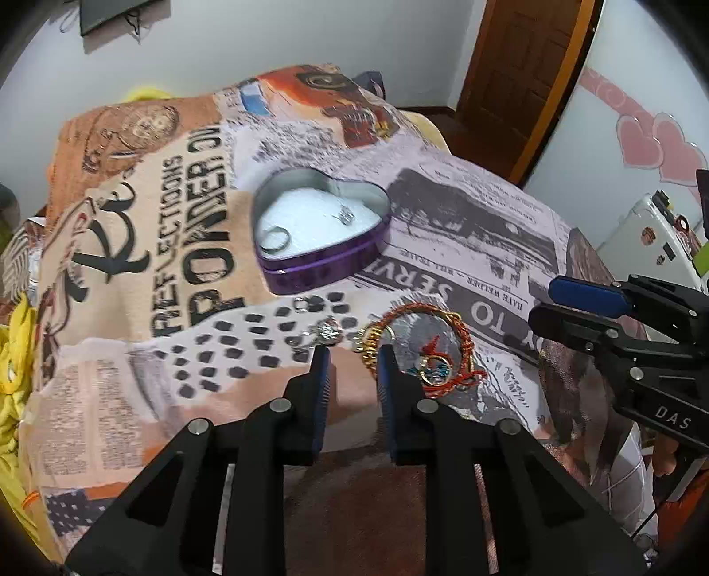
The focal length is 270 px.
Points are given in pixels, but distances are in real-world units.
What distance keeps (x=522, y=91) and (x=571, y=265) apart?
179.0 centimetres

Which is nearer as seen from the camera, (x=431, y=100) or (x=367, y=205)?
(x=367, y=205)

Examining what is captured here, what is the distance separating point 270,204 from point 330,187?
4.9 cm

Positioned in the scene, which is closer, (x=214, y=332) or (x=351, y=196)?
(x=214, y=332)

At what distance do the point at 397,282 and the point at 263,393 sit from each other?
10.7 centimetres

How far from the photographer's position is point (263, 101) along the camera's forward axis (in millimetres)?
478

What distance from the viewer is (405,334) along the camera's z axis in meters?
0.159

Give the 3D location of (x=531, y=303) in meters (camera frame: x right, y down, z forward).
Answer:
(0.126, 0.013, 0.166)

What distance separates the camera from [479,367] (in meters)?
0.147

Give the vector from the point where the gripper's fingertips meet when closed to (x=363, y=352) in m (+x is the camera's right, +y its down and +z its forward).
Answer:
(0.005, 0.003, 0.022)

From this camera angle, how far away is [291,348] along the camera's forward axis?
0.154m

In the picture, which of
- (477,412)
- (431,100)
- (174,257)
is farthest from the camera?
(431,100)

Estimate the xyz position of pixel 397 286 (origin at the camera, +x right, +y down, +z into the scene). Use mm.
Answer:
(27, 0, 176)

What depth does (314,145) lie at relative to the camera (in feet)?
0.917

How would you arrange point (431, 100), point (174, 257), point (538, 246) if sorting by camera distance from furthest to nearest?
point (431, 100)
point (538, 246)
point (174, 257)

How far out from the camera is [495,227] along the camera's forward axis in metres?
0.214

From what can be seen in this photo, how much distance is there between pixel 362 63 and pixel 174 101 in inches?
47.59

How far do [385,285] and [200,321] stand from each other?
0.405ft

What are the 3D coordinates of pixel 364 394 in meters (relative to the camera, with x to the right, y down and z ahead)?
(0.005, 0.058, 0.138)

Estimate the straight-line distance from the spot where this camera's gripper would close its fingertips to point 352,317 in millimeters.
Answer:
38

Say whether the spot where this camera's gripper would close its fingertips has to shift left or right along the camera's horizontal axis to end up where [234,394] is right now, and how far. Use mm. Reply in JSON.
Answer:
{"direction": "left", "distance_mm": 63}

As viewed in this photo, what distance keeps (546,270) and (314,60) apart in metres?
1.487

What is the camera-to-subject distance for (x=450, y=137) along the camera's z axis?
5.244ft

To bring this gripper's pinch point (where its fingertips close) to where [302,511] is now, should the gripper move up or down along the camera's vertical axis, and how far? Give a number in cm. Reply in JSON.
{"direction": "down", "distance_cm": 6.6}

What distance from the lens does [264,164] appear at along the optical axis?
0.232 meters

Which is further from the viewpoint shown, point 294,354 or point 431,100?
point 431,100

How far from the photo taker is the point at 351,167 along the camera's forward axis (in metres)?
0.256
